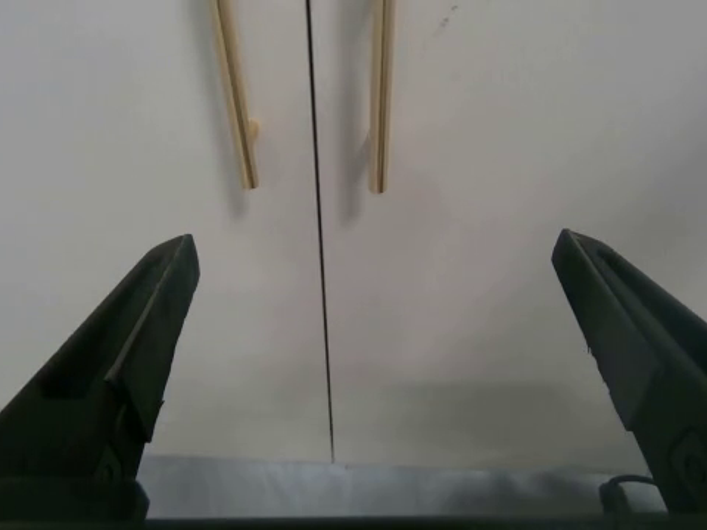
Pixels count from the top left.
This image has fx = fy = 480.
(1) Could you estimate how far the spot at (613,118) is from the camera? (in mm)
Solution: Somewhere near 293 millimeters.
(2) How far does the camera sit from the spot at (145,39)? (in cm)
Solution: Around 26.2 centimeters.
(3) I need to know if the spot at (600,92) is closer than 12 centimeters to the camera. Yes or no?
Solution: No
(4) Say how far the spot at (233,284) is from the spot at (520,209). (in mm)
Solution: I'd say 234 millimeters.
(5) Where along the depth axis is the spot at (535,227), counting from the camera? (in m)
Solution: 0.354 meters, roughly.
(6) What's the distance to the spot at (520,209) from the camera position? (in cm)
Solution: It's roughly 34.3 centimeters from the lens.
